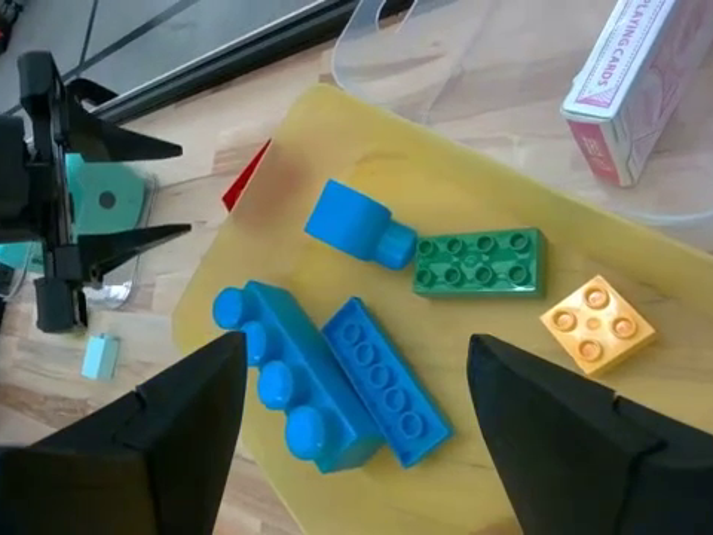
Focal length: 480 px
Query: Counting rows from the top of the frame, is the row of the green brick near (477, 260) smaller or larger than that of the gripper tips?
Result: Smaller
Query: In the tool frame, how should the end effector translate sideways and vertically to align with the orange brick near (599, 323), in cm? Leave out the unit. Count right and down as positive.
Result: (11.2, 3.8)
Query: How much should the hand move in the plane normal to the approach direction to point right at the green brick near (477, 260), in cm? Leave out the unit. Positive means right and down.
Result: (7.3, 2.7)
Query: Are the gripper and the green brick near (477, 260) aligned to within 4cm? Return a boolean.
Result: False
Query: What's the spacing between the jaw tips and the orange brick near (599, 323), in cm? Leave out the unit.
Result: 14.8
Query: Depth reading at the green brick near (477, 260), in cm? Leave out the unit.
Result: 24.6
